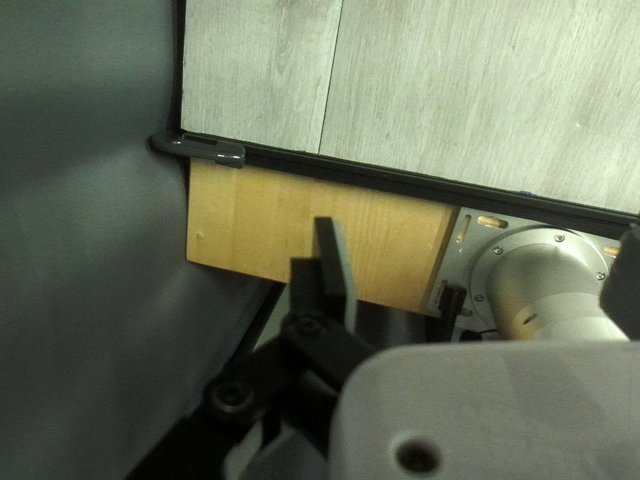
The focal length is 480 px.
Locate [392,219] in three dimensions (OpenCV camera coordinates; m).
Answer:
(0.076, -0.022, 0.516)

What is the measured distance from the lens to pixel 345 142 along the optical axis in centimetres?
49.7

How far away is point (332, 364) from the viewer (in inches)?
3.81

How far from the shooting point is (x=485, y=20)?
0.437 m

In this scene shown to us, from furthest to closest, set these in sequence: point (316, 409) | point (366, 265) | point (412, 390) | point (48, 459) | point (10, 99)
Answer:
point (366, 265)
point (48, 459)
point (10, 99)
point (316, 409)
point (412, 390)

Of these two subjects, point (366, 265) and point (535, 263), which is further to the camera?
point (366, 265)

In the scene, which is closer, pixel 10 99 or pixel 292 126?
pixel 10 99

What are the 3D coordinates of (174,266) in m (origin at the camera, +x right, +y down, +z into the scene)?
(-0.173, 0.032, 0.559)

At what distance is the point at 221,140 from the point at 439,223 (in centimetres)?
24.8

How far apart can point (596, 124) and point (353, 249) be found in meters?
0.255

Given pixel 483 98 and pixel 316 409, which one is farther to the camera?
pixel 483 98

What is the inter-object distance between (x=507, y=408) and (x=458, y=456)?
0.012 m

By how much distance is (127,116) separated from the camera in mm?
441

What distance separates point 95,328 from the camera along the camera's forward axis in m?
0.440

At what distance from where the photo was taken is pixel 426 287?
538 millimetres

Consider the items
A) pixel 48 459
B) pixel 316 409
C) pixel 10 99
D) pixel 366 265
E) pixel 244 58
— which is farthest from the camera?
pixel 366 265

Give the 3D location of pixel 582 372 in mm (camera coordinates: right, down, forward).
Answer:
(41, 21, 80)

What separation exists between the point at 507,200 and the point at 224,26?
329 millimetres

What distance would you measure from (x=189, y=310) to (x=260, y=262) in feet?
0.403

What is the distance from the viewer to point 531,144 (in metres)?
0.468

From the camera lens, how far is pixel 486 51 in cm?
44.6

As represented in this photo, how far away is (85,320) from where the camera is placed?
42.6 centimetres

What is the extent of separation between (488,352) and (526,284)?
1.182ft
